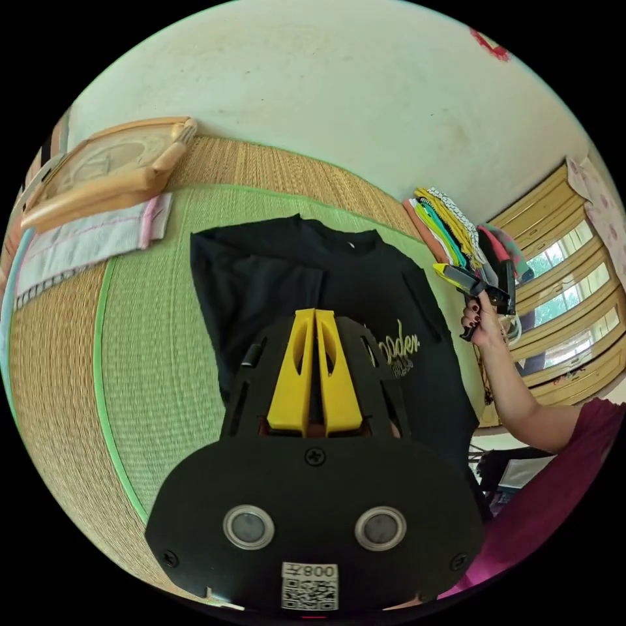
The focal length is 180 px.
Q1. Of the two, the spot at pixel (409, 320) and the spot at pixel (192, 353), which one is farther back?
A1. spot at pixel (409, 320)

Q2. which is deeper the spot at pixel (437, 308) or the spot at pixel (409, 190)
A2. spot at pixel (409, 190)

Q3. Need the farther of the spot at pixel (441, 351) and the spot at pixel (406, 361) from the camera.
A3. spot at pixel (441, 351)

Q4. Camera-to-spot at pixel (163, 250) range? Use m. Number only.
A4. 0.237

